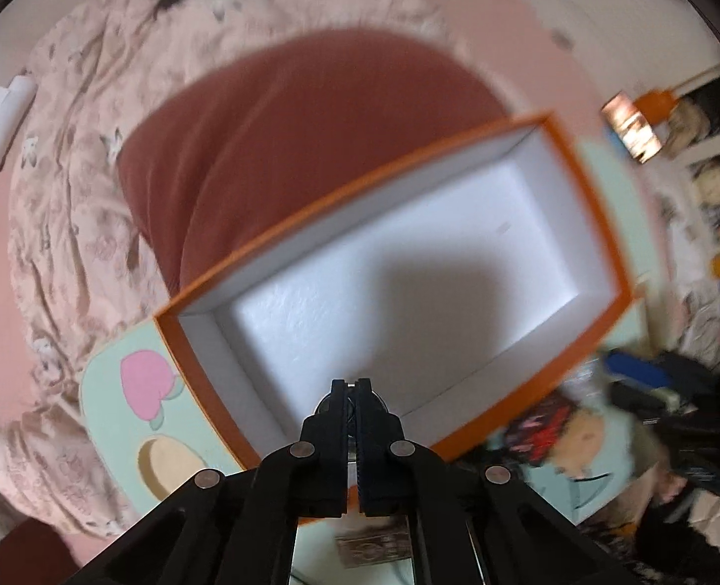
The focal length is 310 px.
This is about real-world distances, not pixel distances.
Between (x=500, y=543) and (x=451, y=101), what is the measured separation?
0.954ft

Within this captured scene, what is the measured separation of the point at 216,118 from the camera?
21.9 centimetres

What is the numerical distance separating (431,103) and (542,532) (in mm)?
284

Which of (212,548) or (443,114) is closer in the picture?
(212,548)

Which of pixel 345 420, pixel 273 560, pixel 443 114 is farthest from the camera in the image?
pixel 443 114

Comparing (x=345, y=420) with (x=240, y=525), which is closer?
(x=240, y=525)

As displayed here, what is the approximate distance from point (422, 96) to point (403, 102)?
0.020 meters

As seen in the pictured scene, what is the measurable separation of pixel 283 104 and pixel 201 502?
0.275 m

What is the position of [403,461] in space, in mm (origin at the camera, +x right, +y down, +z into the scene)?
(11, 42, 68)

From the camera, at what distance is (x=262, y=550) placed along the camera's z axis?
0.039 metres

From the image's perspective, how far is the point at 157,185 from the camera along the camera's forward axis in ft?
0.722

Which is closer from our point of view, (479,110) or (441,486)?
(441,486)

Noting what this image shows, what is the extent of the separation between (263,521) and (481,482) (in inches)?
2.04

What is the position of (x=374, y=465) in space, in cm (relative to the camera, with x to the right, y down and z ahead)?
(0.4, 4.5, 7.1)

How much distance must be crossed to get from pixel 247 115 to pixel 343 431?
10.16 inches

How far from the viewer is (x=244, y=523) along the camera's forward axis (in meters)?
0.046

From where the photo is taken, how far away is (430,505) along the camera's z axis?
0.052 meters

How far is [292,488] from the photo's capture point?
0.060m

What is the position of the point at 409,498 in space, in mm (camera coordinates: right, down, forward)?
(12, 49, 60)

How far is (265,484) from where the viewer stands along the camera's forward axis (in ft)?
0.190

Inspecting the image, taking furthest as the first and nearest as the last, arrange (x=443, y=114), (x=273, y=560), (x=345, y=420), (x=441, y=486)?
(x=443, y=114) > (x=345, y=420) > (x=441, y=486) > (x=273, y=560)

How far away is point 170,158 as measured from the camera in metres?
0.220

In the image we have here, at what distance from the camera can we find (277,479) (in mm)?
60
